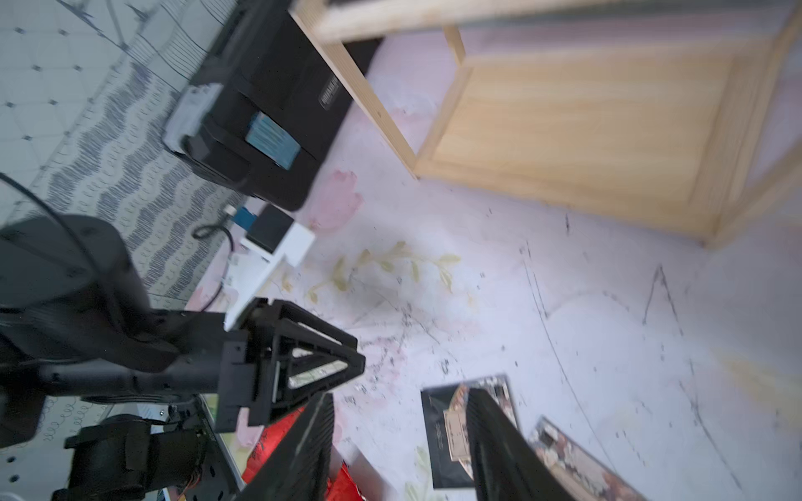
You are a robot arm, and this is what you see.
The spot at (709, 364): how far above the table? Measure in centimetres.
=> 0.0 cm
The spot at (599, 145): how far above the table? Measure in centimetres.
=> 2.1 cm
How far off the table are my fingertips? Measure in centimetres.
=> 21.2 cm
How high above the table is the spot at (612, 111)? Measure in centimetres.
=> 2.2 cm
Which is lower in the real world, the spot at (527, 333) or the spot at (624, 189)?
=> the spot at (527, 333)
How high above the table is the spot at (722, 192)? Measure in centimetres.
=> 2.4 cm
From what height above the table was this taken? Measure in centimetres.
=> 30.6 cm
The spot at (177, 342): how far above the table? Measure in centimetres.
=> 19.9 cm
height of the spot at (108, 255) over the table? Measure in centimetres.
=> 25.7 cm
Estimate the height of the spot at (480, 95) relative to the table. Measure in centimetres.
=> 2.2 cm
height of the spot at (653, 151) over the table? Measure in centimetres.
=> 2.2 cm
